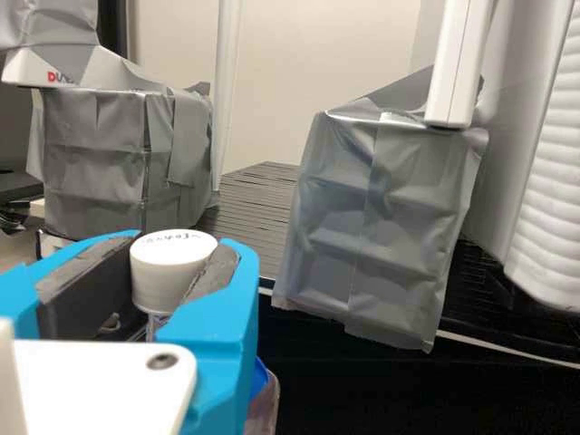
The distance between the camera and point (207, 213) comes out to 41 centimetres.
The range from the camera to point (497, 67) is 24 centimetres.
Seen from the camera, point (324, 196) lies at a depth of 21 centimetres.
